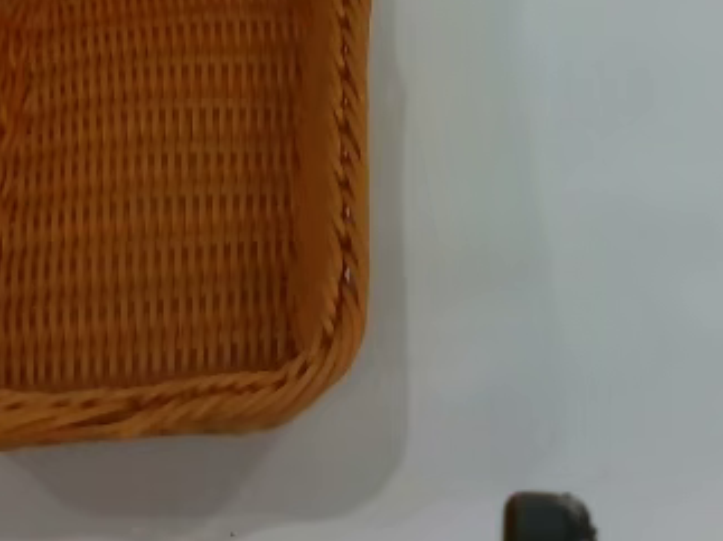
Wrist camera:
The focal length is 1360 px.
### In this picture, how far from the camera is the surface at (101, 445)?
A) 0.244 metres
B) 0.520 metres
B

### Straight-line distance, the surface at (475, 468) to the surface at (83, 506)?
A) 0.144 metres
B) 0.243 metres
A

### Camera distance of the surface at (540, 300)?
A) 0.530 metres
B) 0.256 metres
A

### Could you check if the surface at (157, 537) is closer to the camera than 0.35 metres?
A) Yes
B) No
B

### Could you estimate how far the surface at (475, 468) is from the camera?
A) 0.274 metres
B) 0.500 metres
B

